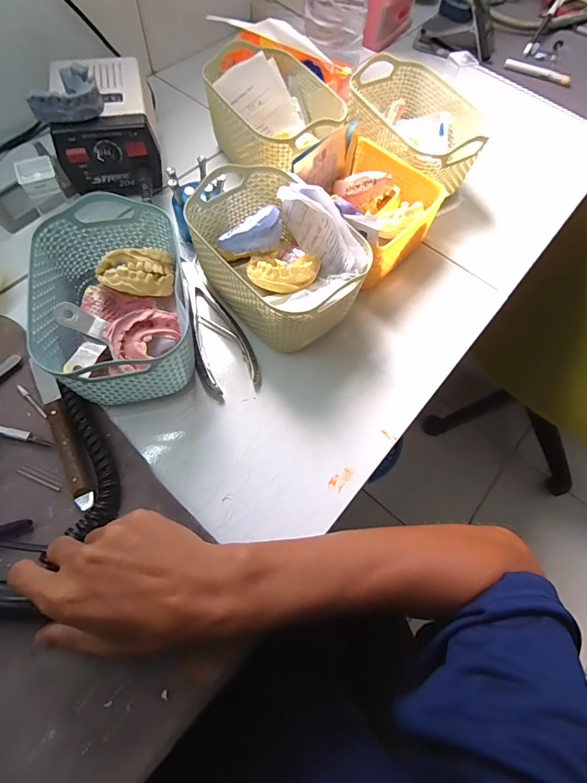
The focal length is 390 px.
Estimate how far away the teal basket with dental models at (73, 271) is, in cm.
36.5
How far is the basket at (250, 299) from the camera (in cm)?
39.5
